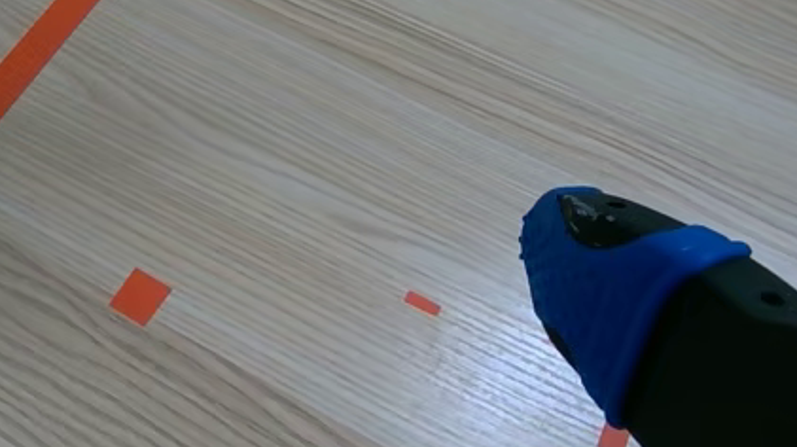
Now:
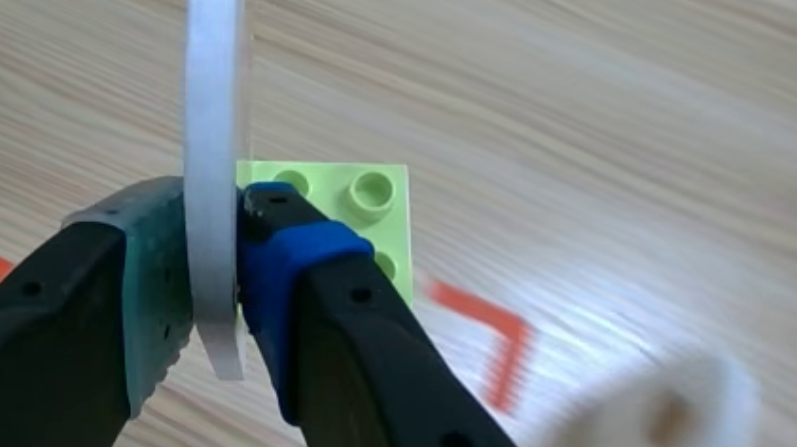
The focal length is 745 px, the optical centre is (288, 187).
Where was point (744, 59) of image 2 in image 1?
out of view
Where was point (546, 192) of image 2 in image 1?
hidden
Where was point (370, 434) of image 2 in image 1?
on the gripper
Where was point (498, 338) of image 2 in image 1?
out of view
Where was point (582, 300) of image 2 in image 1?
out of view
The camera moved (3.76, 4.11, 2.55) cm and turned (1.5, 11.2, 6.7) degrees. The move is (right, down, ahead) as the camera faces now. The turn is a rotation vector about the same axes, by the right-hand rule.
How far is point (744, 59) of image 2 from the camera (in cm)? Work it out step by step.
Match in image 1: out of view, so can't triangulate
Depth ≈ 39.1 cm
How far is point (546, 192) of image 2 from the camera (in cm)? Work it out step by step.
Match in image 1: hidden, so can't triangulate
Depth ≈ 33.1 cm
